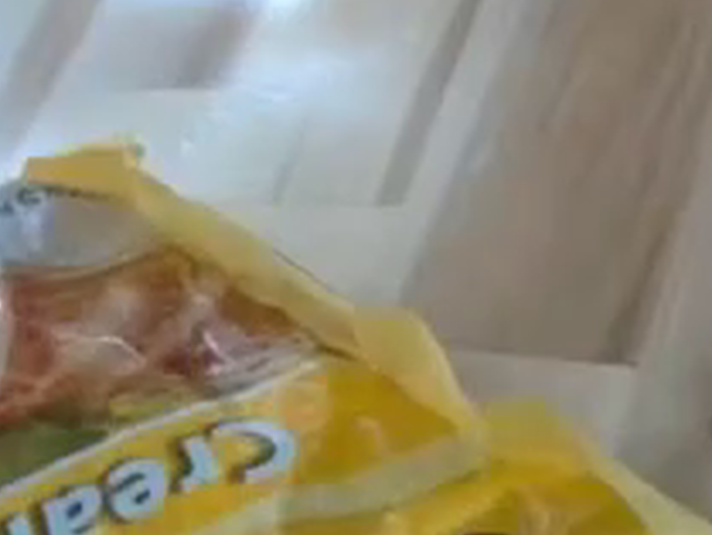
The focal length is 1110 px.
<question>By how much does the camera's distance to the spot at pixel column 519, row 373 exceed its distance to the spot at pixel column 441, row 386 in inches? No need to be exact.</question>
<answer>Roughly 1 inch farther from the camera.</answer>
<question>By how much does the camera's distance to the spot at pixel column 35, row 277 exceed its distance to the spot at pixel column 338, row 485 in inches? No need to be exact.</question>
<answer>Roughly 1 inch farther from the camera.</answer>
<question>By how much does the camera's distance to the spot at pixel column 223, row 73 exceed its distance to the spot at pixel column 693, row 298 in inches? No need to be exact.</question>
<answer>Roughly 3 inches farther from the camera.</answer>
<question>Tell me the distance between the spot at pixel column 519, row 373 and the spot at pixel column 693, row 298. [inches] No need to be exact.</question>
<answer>Straight line: 1 inch.</answer>
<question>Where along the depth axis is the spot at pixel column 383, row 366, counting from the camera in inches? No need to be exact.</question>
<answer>I'd estimate 4 inches.</answer>
